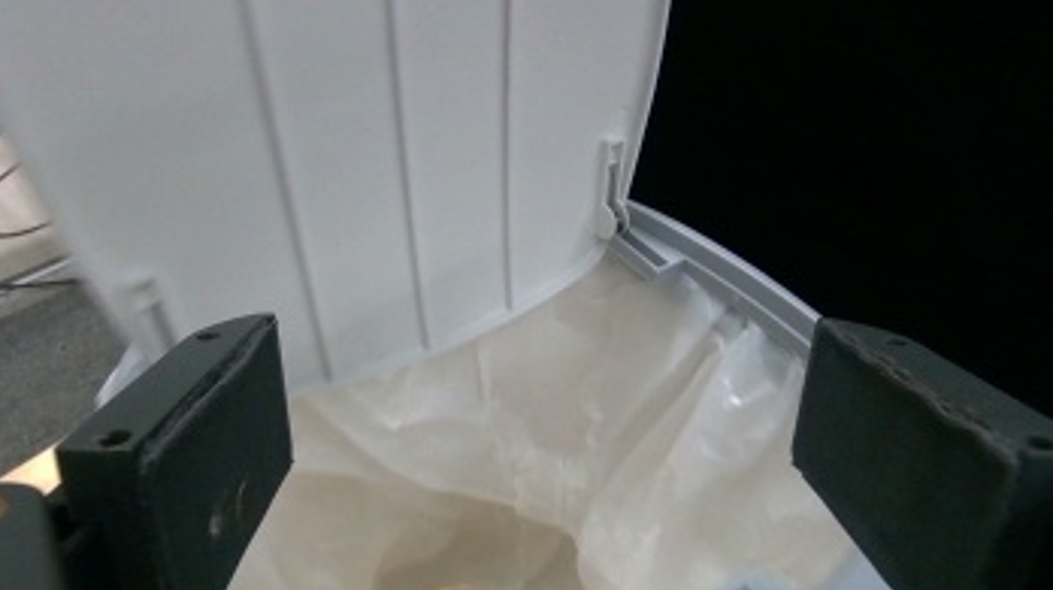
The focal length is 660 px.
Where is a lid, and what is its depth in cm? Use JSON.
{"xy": [340, 164], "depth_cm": 16.3}
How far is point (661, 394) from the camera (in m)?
0.227
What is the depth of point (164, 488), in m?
0.069
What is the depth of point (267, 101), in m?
0.145
